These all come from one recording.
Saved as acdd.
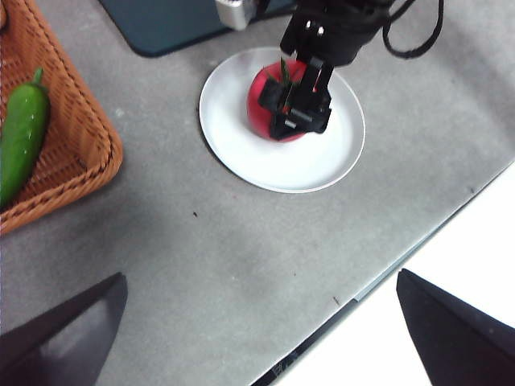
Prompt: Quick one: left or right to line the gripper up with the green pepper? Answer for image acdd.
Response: left

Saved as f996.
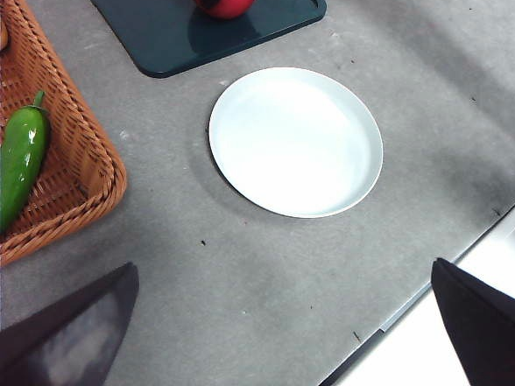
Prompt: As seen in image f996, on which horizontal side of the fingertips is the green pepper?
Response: left

